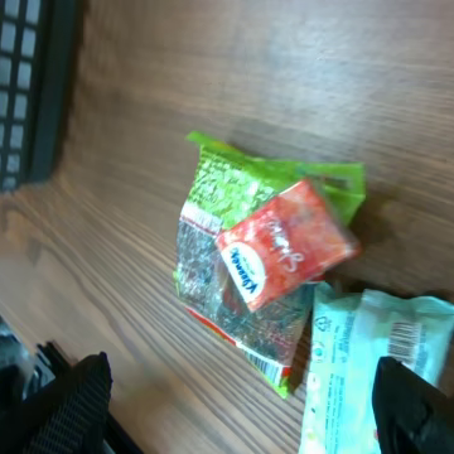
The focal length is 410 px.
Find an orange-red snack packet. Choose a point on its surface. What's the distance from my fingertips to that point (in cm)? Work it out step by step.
Where the fingertips would meet: at (239, 376), depth ≈ 9.5 cm
Orange-red snack packet: at (290, 241), depth ≈ 23.4 cm
Ahead = object depth − fingertip depth = 23.4 − 9.5 = 13.9 cm
Right of the fingertips ≈ 2.9 cm
Down from the fingertips ≈ -2.6 cm
Straight-line distance = √(ahead² + right² + down²) = √(13.9² + 2.9² + (-2.6)²) = 14.4 cm
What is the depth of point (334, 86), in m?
0.270
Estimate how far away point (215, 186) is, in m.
0.304
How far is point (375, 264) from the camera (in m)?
0.257
